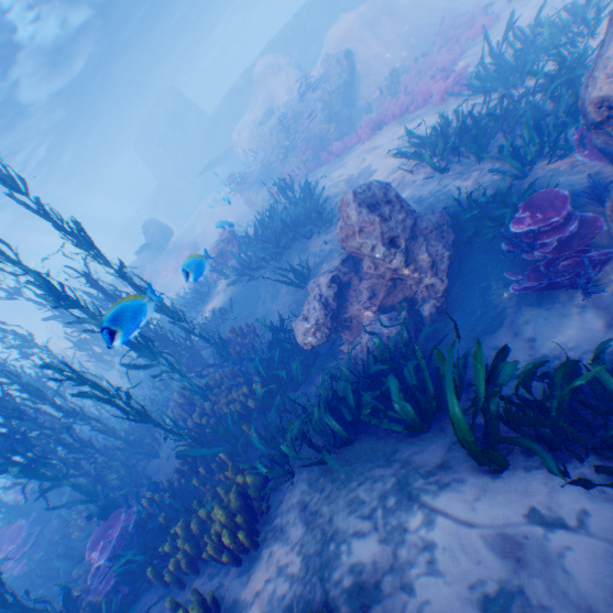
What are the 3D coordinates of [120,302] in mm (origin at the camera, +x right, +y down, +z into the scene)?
(-2100, -42, 3855)

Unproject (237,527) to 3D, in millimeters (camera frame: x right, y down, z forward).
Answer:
(-1099, 3469, 5340)

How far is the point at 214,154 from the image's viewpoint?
34831 mm

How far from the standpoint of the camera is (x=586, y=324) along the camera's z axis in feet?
16.9

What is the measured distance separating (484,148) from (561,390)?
651 centimetres

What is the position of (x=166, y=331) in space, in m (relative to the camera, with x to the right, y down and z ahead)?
(-4.11, 0.76, 10.05)

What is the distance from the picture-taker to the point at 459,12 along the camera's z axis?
717 inches

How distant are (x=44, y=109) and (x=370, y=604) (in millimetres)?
28892

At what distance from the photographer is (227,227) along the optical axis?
397 inches

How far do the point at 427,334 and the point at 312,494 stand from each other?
3659mm

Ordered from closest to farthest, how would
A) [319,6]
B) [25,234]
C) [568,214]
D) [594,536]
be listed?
[594,536] → [568,214] → [319,6] → [25,234]

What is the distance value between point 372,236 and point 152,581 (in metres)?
7.33

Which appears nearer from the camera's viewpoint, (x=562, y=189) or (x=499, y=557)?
(x=499, y=557)

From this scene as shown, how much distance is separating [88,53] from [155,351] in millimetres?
22843

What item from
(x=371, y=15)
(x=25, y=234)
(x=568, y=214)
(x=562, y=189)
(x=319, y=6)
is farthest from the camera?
(x=25, y=234)

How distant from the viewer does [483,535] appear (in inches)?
122

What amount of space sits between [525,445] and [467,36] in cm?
1757

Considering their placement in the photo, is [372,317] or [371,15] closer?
[372,317]

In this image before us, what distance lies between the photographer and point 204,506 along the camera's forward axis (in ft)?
18.7

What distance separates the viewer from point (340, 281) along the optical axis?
7759mm

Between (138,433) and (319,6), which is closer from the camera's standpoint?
(138,433)

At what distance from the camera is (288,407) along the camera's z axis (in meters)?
7.56

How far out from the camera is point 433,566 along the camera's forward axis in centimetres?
298
